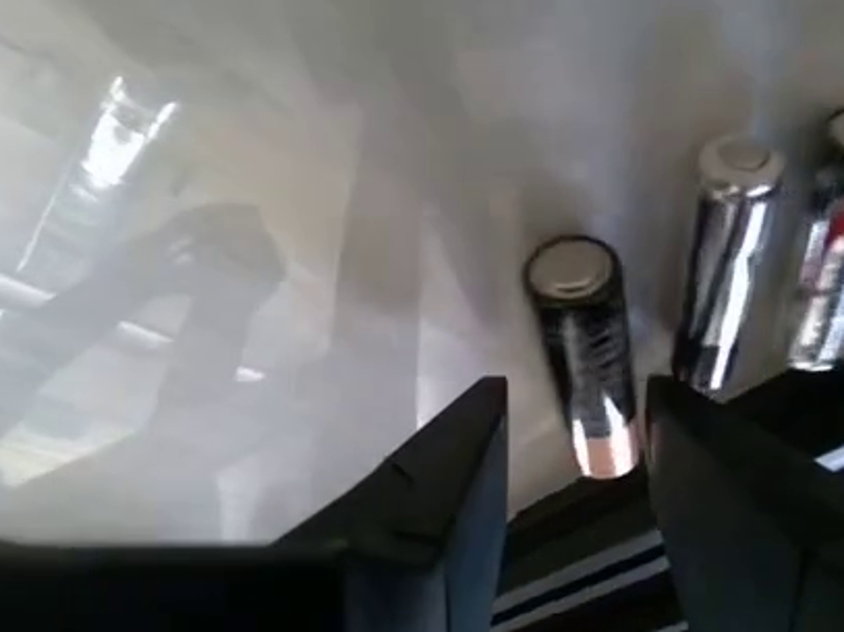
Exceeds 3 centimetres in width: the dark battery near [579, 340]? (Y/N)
N
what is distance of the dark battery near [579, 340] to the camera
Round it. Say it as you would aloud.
ten centimetres
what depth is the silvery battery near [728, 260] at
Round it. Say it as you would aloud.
nine centimetres
